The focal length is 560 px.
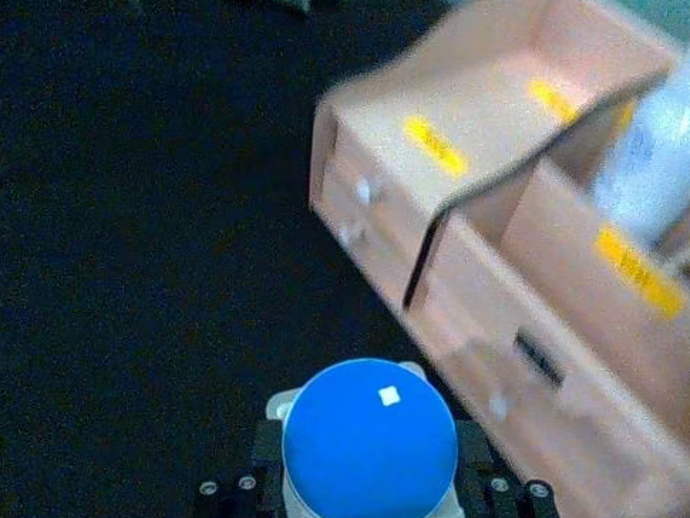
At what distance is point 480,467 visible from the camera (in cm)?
14.4

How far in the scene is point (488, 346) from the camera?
11.51 inches

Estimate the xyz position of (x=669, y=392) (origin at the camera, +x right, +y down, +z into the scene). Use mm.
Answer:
(159, 65, 273)

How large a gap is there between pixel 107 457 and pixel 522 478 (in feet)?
0.70

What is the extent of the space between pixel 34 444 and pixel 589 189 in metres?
0.31

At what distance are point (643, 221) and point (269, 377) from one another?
21.0 cm

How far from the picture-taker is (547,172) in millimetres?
291

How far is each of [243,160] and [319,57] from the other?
15.9 cm

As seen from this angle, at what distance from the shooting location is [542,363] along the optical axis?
259 mm

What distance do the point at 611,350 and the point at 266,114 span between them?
1.021 feet

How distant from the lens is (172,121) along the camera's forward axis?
44.1cm

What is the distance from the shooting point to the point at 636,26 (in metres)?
0.34

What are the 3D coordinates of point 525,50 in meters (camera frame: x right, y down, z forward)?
(0.131, -0.151, 0.405)

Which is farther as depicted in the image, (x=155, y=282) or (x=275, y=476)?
(x=155, y=282)

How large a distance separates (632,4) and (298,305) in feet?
1.22

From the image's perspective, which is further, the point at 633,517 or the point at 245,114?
the point at 245,114

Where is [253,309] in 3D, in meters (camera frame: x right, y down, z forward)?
(-0.055, 0.031, 0.342)

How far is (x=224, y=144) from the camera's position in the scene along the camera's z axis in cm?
43.1

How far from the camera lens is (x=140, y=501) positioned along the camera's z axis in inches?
10.49

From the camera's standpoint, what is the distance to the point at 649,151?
24.7cm

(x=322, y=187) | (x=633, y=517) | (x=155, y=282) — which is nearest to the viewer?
(x=633, y=517)

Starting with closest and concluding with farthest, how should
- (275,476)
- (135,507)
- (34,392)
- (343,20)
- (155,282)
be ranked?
(275,476), (135,507), (34,392), (155,282), (343,20)

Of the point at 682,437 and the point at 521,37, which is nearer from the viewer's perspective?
the point at 682,437
